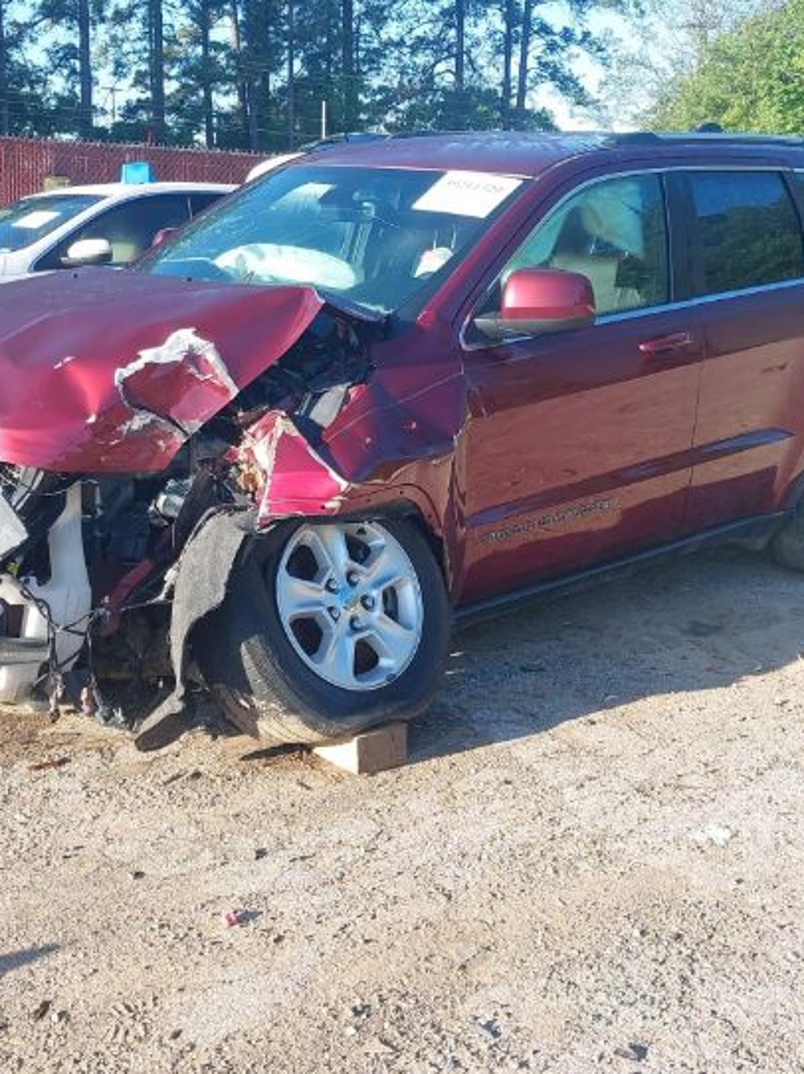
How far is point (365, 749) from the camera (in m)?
3.963
